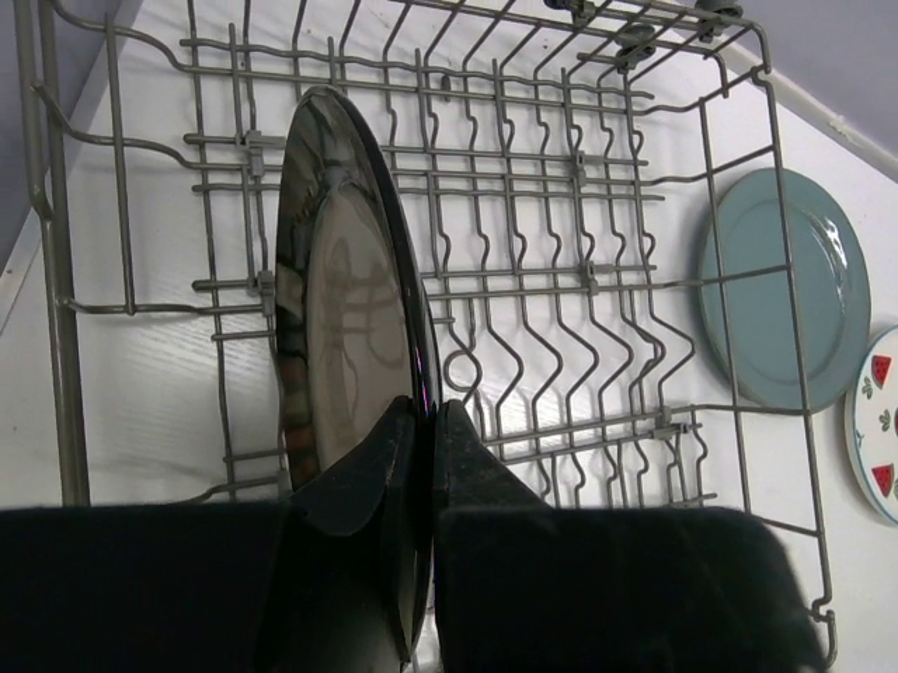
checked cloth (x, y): Not in view.
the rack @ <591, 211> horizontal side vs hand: right
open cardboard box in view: False.
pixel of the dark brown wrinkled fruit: No dark brown wrinkled fruit in this image.
